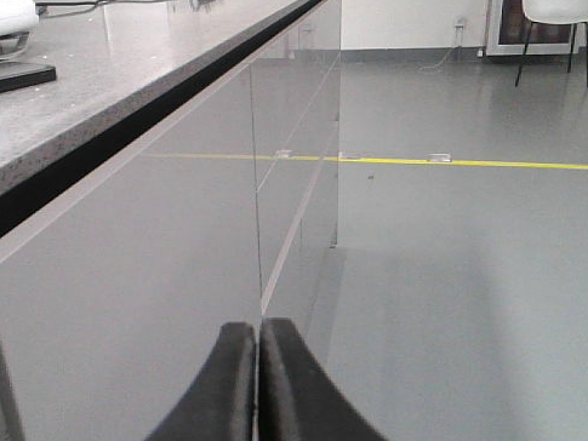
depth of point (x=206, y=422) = 3 inches.
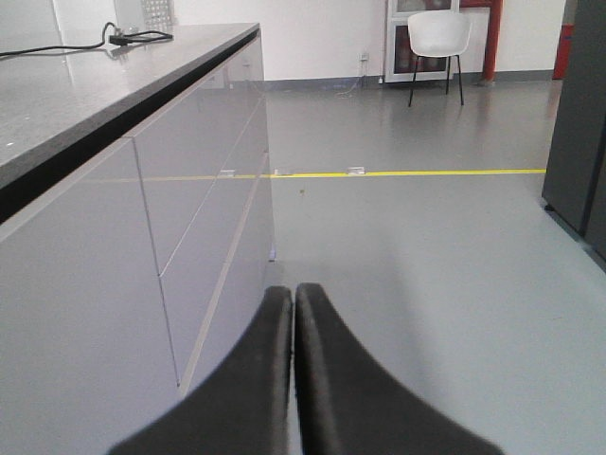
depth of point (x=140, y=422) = 23 inches.
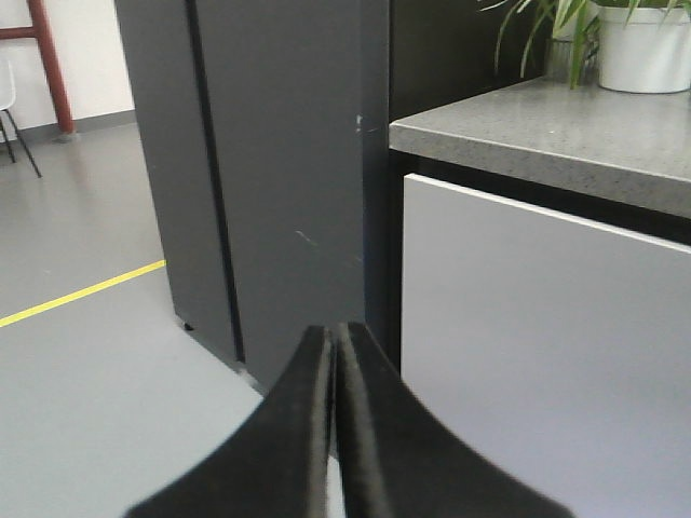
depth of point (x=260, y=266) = 48 inches.
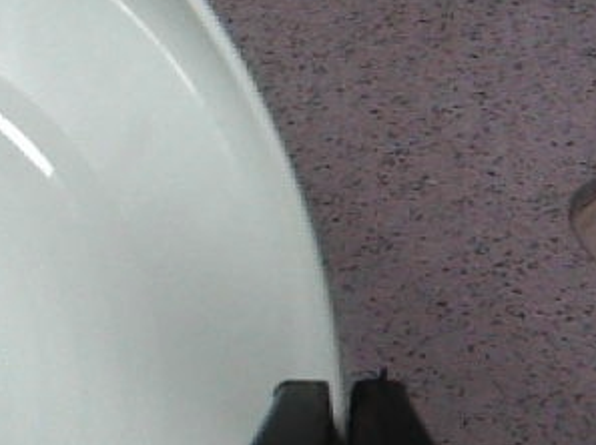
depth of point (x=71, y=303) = 6 inches.
